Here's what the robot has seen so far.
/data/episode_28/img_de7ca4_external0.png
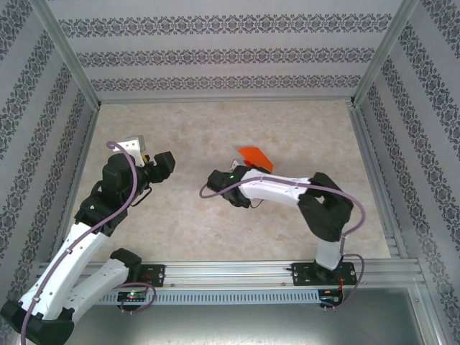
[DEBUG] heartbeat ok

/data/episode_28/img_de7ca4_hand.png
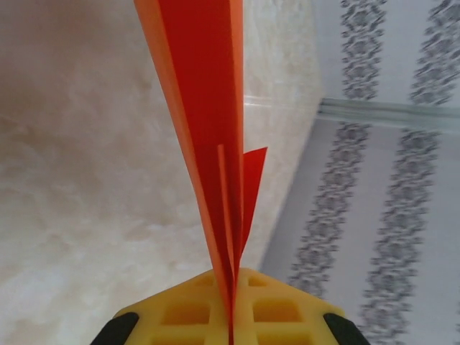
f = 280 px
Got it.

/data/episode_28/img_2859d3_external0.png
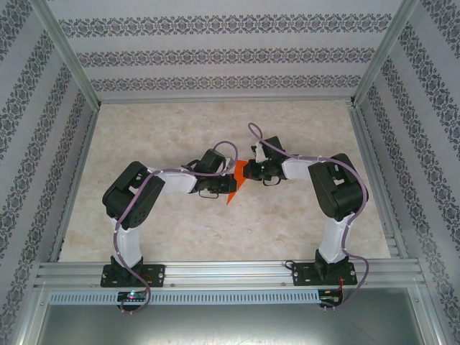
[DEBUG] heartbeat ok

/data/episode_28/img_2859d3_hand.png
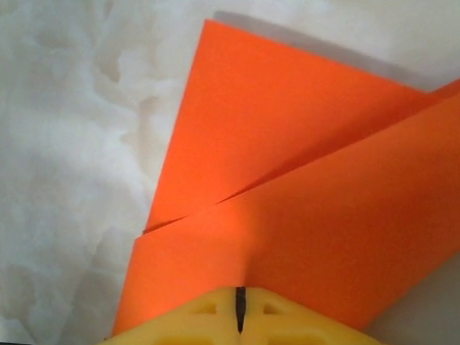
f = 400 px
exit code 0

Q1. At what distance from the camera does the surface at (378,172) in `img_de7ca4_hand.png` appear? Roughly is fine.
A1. About 23in.

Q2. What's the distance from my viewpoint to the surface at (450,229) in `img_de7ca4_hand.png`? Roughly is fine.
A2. About 20in.

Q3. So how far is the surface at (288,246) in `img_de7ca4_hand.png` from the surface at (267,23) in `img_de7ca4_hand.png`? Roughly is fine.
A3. About 16in.

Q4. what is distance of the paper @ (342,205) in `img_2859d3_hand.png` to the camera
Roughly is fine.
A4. About 3in.

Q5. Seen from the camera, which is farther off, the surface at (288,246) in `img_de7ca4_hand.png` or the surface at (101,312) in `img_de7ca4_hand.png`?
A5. The surface at (288,246) in `img_de7ca4_hand.png`.

